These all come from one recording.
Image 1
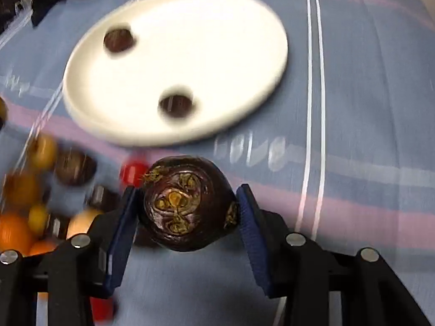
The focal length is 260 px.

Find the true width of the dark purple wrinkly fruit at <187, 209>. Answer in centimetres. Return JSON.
{"answer_cm": 4.2}
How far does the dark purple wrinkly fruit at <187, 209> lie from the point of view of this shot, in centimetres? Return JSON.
{"answer_cm": 10.1}
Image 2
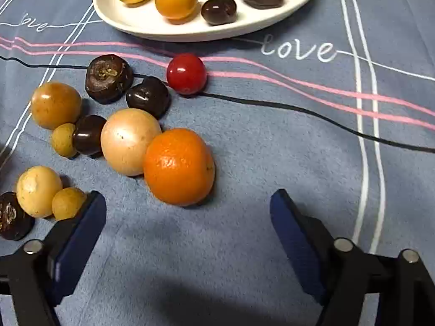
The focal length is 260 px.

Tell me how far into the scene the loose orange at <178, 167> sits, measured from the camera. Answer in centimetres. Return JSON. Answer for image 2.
{"answer_cm": 13.3}
